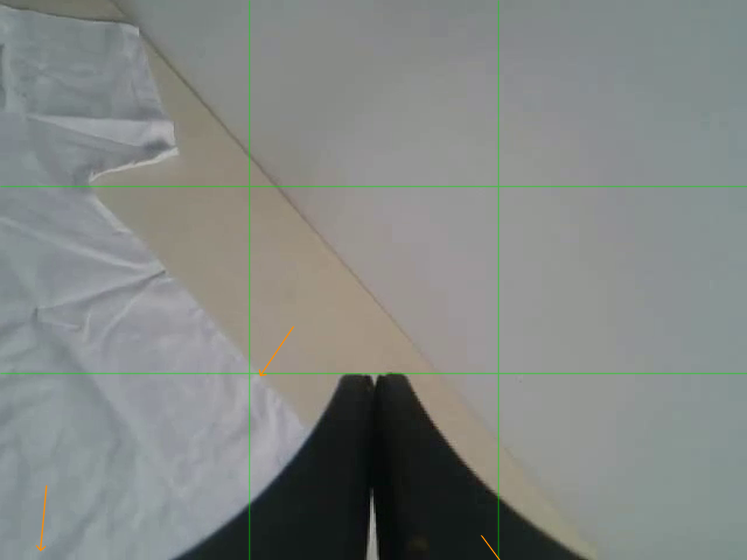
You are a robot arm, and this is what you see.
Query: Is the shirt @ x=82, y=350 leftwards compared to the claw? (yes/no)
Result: Yes
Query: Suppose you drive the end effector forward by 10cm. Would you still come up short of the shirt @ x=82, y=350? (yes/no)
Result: Yes
